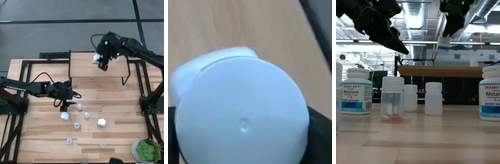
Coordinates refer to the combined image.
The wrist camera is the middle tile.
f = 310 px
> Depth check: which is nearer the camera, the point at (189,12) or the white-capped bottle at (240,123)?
The white-capped bottle at (240,123).
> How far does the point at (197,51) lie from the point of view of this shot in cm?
24.6 centimeters.
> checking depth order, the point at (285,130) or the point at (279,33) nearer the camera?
The point at (285,130).
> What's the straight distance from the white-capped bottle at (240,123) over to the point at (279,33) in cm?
19.0 centimeters.
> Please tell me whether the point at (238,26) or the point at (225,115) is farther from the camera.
The point at (238,26).
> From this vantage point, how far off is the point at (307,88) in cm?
26.9 centimeters.
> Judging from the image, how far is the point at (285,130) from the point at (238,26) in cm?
18.0 centimeters.
